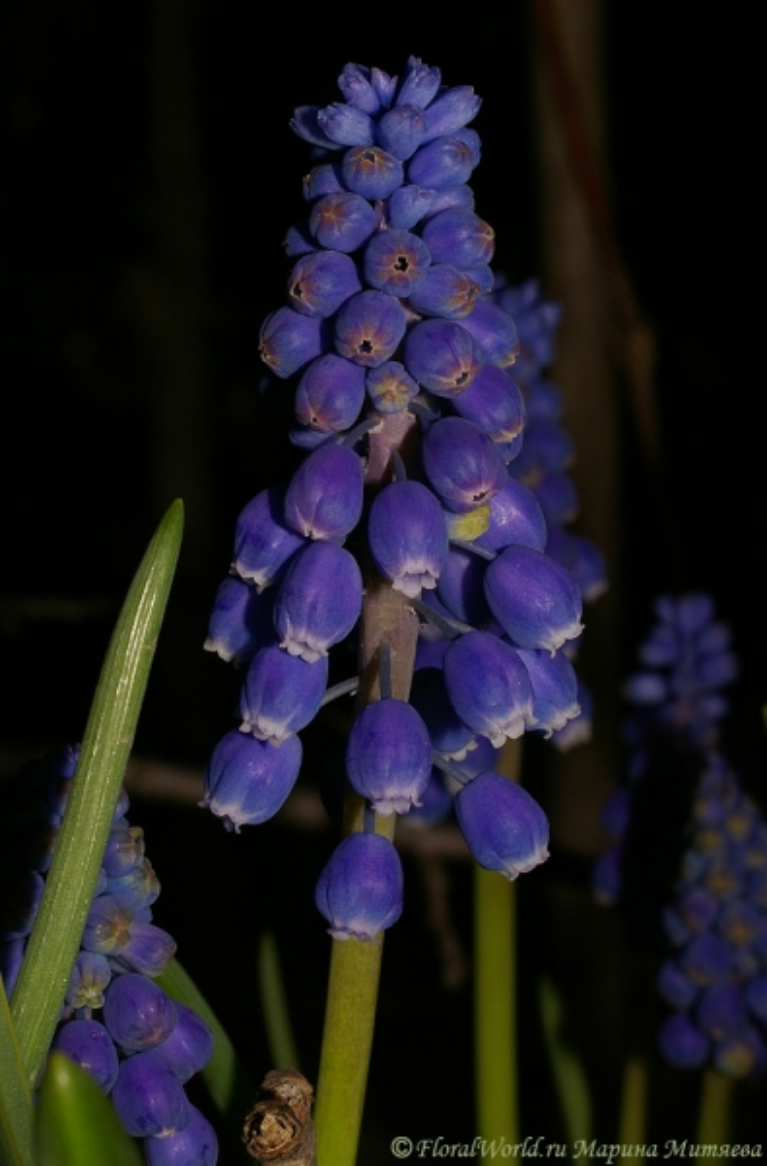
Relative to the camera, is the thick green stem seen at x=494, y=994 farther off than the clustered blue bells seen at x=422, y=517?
Yes.
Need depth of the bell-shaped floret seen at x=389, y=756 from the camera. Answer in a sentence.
The distance between the lens and the bell-shaped floret seen at x=389, y=756 is 124 millimetres.
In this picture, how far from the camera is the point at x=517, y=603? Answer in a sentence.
By my estimate, the point at x=517, y=603 is 130 millimetres from the camera.
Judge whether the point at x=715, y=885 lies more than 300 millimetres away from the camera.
No.
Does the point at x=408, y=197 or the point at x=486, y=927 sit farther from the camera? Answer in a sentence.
Measured from the camera, the farther of the point at x=408, y=197 and the point at x=486, y=927 is the point at x=486, y=927.
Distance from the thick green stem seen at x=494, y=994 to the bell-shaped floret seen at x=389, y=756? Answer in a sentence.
The thick green stem seen at x=494, y=994 lies at a distance from the bell-shaped floret seen at x=389, y=756 of about 50 millimetres.
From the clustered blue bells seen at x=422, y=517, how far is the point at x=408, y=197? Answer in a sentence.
The Euclidean distance from the clustered blue bells seen at x=422, y=517 to the point at x=408, y=197 measures 20 millimetres.
